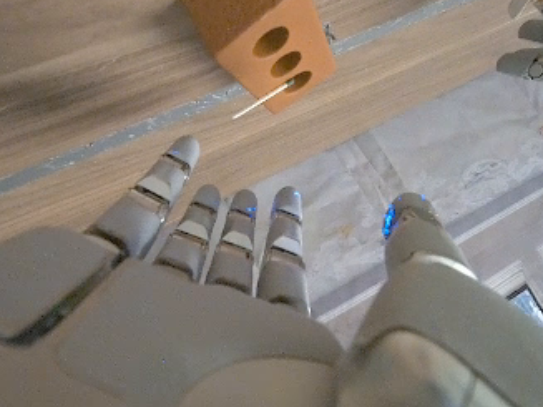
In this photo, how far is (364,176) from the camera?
585mm

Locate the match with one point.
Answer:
(256,105)

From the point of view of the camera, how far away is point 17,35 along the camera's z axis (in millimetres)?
156

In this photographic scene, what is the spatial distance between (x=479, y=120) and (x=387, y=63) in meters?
0.34

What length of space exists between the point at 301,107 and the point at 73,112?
0.23 metres

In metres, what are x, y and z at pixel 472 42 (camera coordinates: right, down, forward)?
(0.259, -0.194, 0.493)

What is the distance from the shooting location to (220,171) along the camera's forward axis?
1.390 ft

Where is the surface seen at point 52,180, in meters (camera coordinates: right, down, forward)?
(-0.161, -0.016, 0.263)

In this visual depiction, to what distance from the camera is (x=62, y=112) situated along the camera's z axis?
0.21 metres

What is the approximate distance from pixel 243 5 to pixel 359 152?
1.488ft

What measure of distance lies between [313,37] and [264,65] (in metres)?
0.03

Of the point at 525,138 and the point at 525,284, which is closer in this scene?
the point at 525,284

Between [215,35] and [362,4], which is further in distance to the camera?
[362,4]

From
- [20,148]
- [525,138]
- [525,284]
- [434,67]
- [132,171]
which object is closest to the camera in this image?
[20,148]

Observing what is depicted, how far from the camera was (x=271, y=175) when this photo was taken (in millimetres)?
546

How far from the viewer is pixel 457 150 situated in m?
0.63

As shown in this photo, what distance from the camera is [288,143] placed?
18.41 inches

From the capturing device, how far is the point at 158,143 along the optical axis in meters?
0.30
